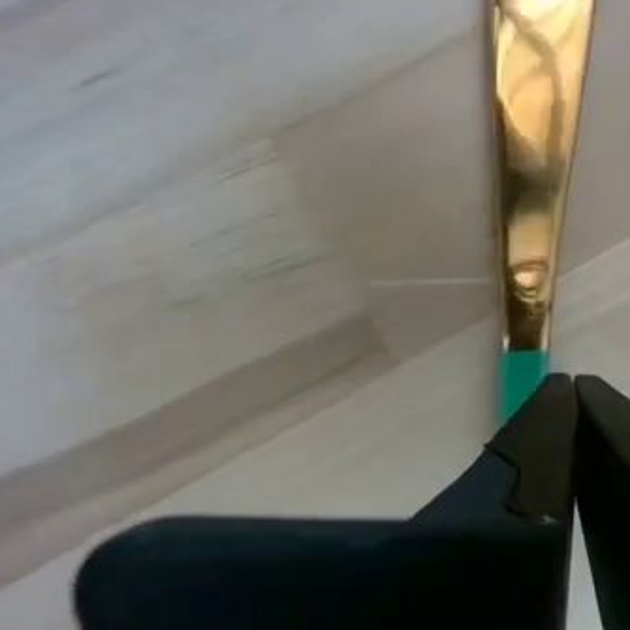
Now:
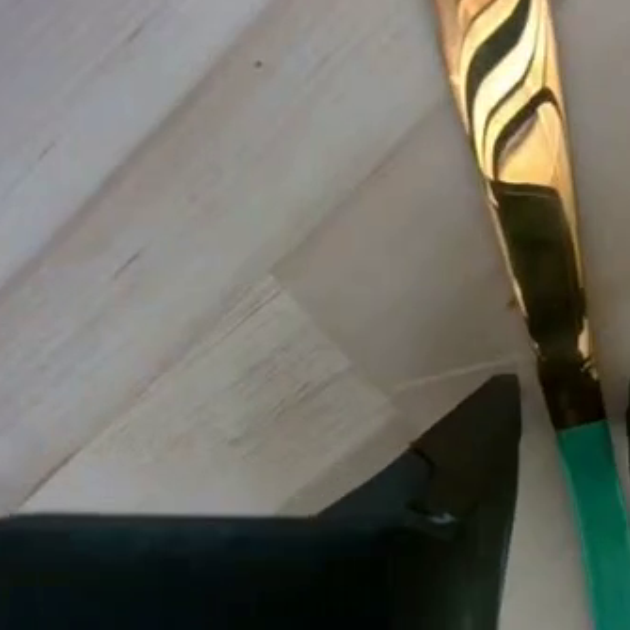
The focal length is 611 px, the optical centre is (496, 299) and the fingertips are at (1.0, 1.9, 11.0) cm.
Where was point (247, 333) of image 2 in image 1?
[226, 193]
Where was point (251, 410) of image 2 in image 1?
[209, 274]
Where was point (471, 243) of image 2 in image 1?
[463, 173]
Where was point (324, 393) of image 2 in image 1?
[295, 274]
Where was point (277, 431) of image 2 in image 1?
[233, 302]
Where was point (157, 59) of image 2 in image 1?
out of view
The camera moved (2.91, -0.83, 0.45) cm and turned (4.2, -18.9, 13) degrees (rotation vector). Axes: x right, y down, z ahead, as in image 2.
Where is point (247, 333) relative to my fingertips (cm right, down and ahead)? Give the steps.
In image 1: (226, 193)
Lens distortion: small
Without the rotation = (226, 193) rotated by (-4.2, 18.9, -13) degrees = (433, 282)
Parallax in x = 433 - 247 = 186 px
Pixels from centre = 433 - 496 = -63 px
Depth = (focal length * move right - pixels from centre * move ahead) / parallax = (611 * 2.91 - (-63) * 0.45) / 186 = (1778.01 - (-28.35)) / 186 = 1806.36 / 186 = 9.7 cm
Right of the camera = (x - centre x) * depth / focal length = (247 - 496) * 9.7 / 611 = -4.0 cm
Down from the camera = (y - centre y) * depth / focal length = (333 - 299) * 9.7 / 611 = 0.5 cm
Offset = (right, down, depth) - fingertips = (-4.0, 0.5, 9.7) - (1.0, 1.9, 11.0) = (-5.0, -1.4, -1.3) cm
Between the fingers? maybe
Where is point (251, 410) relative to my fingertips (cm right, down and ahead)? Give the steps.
In image 1: (209, 274)
Lens distortion: small
Without the rotation = (209, 274) rotated by (-4.2, 18.9, -13) degrees = (433, 357)
Parallax in x = 433 - 251 = 182 px
Pixels from centre = 433 - 496 = -63 px
Depth = (focal length * move right - pixels from centre * move ahead) / parallax = (611 * 2.91 - (-63) * 0.45) / 182 = (1778.01 - (-28.35)) / 182 = 1806.36 / 182 = 9.9 cm
Right of the camera = (x - centre x) * depth / focal length = (251 - 496) * 9.9 / 611 = -4.0 cm
Down from the camera = (y - centre y) * depth / focal length = (410 - 299) * 9.9 / 611 = 1.8 cm
Offset = (right, down, depth) - fingertips = (-4.0, 1.8, 9.9) - (1.0, 1.9, 11.0) = (-5.0, -0.1, -1.1) cm
Between the fingers? no
